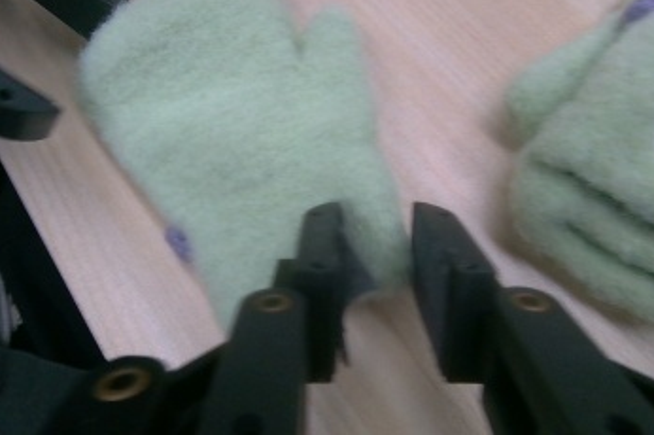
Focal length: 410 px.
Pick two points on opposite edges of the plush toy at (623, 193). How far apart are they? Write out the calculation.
True size ≈ 8.4 cm
Edges: (623, 8), (623, 307)
Size in the image = 307 − 8 = 299 px
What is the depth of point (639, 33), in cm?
10.5
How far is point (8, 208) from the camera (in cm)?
21.9
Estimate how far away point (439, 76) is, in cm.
13.8
